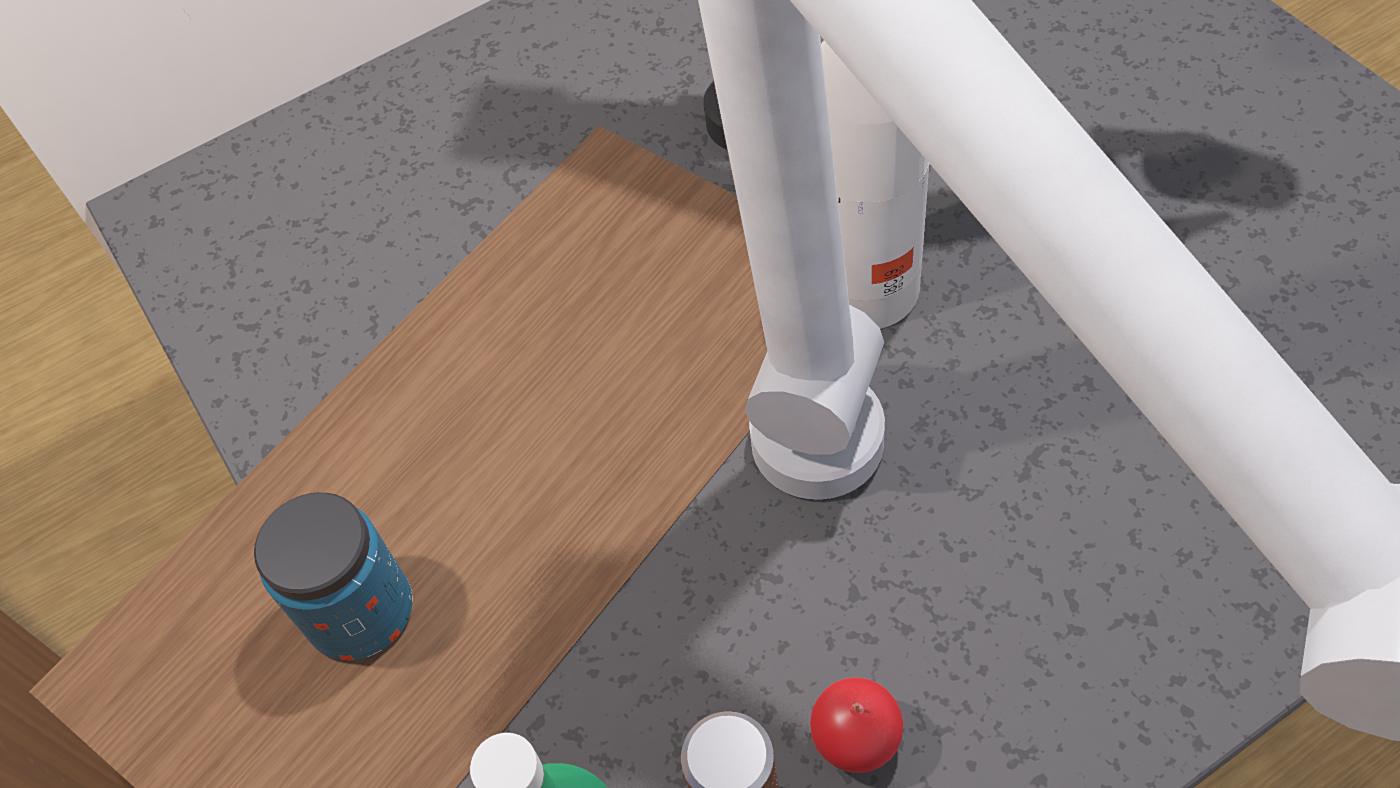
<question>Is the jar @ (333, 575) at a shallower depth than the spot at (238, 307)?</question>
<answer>yes</answer>
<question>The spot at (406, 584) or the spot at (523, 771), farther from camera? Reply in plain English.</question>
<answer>Comparing the spot at (406, 584) with the spot at (523, 771), the object at greater depth is the spot at (406, 584).</answer>
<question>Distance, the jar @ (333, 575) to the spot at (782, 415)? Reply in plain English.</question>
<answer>Measured in 3D, the distance from the jar @ (333, 575) to the spot at (782, 415) is 316 millimeters.</answer>
